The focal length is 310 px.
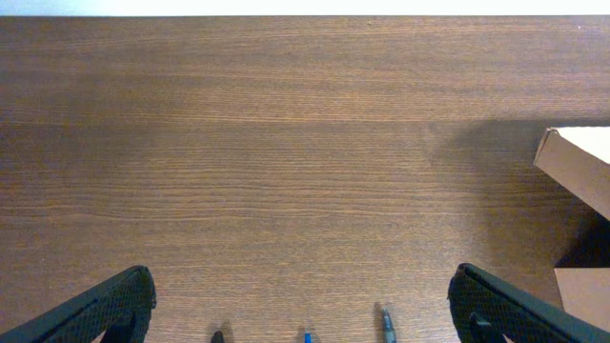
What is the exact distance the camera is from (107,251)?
0.295m

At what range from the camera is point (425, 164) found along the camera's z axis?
1.079ft

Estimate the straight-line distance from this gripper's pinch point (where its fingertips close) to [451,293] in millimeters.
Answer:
46

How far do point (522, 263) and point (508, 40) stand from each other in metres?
0.270

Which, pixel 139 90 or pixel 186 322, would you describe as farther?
pixel 139 90

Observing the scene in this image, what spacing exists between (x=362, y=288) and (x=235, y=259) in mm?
123

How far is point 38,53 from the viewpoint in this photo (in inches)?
14.33

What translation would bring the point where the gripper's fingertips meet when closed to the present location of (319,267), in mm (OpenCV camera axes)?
(14, 57, 199)

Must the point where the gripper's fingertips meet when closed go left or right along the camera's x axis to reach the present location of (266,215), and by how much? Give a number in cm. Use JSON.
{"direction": "left", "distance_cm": 3.9}

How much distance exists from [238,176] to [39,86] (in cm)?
25.9

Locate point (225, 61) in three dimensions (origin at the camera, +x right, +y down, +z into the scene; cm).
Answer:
(-9.6, -13.1, 36.5)

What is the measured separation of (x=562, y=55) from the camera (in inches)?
14.82

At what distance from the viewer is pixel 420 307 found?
28.4 centimetres

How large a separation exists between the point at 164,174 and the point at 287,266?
0.158 metres

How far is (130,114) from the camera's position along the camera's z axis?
34.1 cm

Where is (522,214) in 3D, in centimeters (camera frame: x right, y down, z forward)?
(22.2, 4.4, 31.4)

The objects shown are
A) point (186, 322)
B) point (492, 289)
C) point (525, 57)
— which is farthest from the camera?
point (525, 57)

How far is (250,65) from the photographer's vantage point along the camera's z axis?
364 mm

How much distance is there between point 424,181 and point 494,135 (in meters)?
0.100

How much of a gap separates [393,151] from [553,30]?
0.277 m

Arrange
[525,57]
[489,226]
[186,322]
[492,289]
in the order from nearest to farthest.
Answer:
[492,289]
[186,322]
[489,226]
[525,57]

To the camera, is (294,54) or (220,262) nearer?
(220,262)

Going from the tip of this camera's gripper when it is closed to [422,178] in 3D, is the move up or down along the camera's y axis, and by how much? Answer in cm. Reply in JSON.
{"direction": "up", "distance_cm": 2.7}

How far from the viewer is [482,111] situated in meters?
0.350

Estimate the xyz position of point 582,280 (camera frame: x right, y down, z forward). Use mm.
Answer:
(236, 93, 261)

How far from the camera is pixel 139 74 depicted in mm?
357
